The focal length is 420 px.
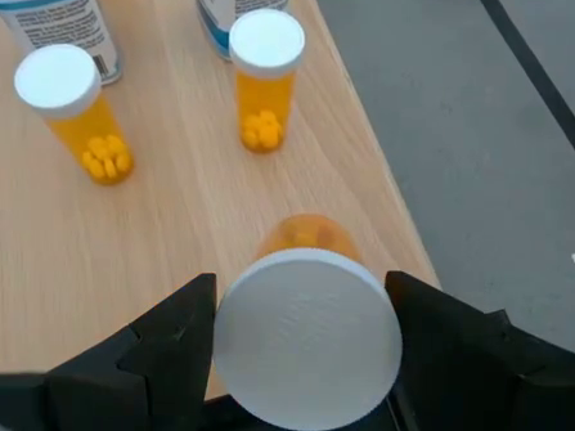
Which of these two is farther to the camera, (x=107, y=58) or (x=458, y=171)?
(x=458, y=171)

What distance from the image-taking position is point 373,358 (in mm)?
93

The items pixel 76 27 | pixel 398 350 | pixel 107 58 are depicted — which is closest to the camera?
pixel 398 350

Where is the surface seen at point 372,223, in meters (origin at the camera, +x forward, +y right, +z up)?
(0.189, 0.038, -0.004)

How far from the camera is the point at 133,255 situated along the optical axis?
0.569 feet

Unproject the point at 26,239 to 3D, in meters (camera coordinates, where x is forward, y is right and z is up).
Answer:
(0.170, -0.112, -0.011)

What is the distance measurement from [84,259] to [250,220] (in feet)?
0.239

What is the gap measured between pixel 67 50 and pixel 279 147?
0.318 feet

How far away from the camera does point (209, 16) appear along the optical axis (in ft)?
0.649

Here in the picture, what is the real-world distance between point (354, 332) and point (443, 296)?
0.020 metres

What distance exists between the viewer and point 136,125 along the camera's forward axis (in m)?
0.194

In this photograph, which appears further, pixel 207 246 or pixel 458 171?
pixel 458 171

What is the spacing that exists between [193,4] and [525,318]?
1237 mm

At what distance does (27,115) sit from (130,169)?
0.060 m

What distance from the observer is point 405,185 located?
4.213 ft

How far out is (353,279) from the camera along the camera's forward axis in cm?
9.0

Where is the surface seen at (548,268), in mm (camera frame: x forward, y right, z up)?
(1227, 740, -151)

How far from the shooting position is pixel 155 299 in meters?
0.169

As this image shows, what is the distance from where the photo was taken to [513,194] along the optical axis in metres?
1.306

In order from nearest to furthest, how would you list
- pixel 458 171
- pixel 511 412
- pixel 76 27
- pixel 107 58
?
pixel 511 412 < pixel 76 27 < pixel 107 58 < pixel 458 171

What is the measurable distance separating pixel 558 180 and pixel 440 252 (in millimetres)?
476

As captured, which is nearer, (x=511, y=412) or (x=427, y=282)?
(x=511, y=412)

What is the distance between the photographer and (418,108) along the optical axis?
4.588 feet
